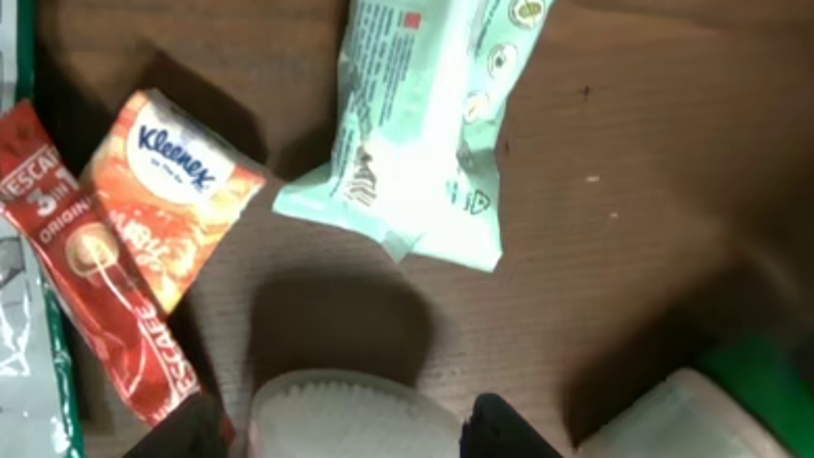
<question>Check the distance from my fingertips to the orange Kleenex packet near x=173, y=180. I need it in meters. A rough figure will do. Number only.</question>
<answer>0.15</answer>
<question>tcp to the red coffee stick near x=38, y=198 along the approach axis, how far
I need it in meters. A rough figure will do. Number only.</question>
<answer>0.11</answer>
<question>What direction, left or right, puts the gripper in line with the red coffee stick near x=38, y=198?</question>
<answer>left</answer>
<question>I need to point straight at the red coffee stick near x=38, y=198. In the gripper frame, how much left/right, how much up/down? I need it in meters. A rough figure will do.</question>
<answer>left by 0.09, down by 0.02</answer>
